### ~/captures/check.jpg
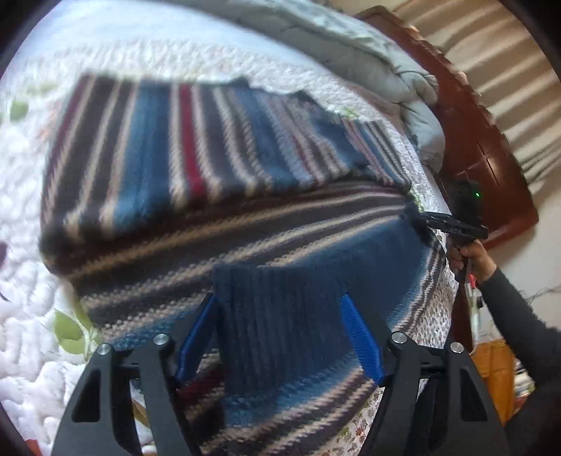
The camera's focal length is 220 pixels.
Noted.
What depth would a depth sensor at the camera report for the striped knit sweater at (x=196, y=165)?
About 141 mm
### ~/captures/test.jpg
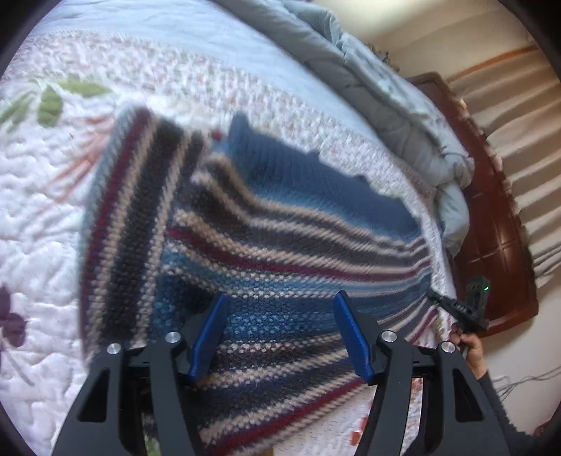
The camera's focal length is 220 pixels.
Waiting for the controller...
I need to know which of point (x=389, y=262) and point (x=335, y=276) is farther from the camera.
Point (x=389, y=262)
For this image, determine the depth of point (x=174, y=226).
About 109 mm
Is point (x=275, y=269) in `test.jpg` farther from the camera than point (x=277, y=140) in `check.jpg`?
No
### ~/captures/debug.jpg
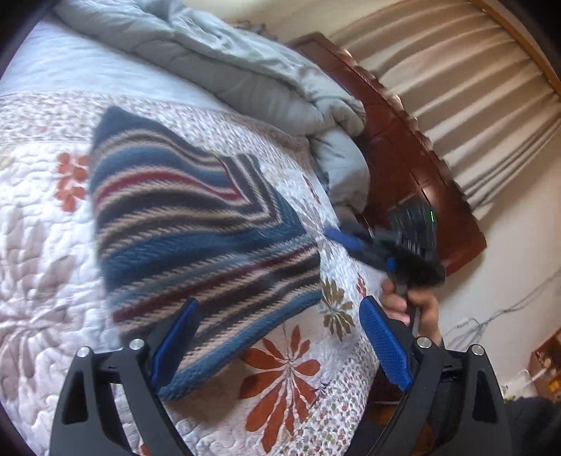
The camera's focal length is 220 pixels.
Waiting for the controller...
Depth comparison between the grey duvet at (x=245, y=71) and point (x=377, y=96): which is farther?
Point (x=377, y=96)
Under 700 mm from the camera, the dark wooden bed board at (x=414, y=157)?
No
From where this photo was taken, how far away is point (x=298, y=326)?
About 301 mm
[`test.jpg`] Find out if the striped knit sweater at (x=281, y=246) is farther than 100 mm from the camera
Yes
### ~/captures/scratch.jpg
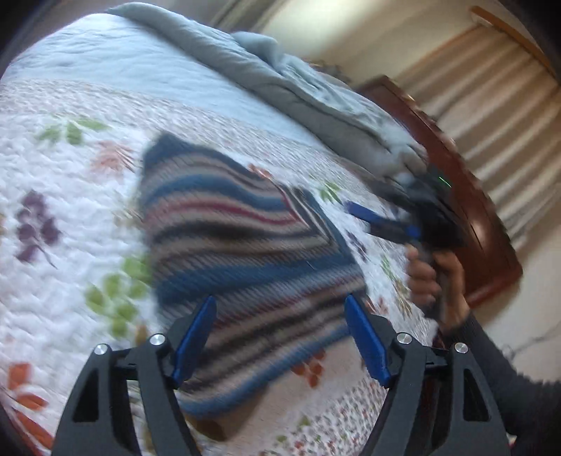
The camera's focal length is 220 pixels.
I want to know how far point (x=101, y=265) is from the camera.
About 156 mm
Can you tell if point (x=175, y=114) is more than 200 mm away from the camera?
Yes
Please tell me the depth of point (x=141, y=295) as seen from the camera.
About 173 mm
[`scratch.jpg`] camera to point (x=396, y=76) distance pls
About 1218 mm
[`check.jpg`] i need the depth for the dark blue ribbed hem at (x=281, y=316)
About 139 mm
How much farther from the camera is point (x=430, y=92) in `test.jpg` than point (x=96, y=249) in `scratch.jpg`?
842 mm
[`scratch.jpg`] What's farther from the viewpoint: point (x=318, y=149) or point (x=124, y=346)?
Point (x=318, y=149)
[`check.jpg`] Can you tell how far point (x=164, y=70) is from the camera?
About 192 mm
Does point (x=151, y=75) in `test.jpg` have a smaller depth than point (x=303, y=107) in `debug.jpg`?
Yes
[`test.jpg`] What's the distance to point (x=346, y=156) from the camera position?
About 382 mm
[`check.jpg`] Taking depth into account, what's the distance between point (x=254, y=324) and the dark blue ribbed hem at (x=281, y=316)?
About 21 mm
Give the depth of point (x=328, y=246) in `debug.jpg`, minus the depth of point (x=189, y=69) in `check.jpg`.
327 mm
